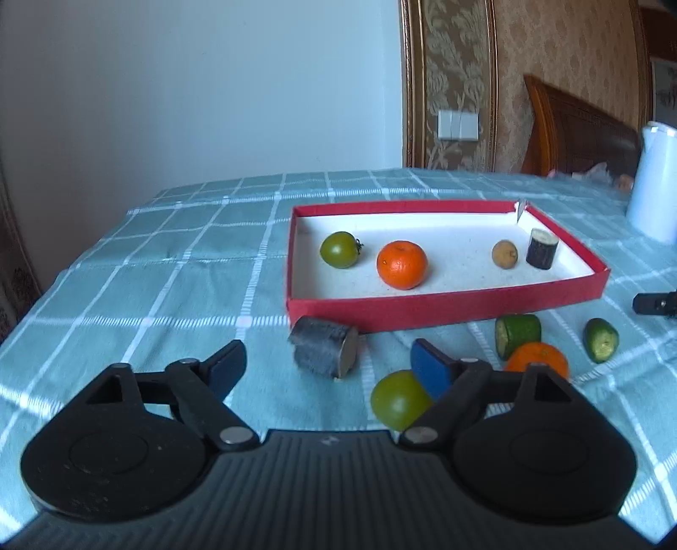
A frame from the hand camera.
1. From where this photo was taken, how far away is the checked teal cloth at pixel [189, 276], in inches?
It's about 12.0 in away.
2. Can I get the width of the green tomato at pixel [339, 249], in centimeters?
Looks like 3.5 cm.
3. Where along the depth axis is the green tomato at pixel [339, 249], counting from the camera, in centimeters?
About 28.6 cm.
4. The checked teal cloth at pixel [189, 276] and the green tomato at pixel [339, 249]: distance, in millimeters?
approx 157 mm
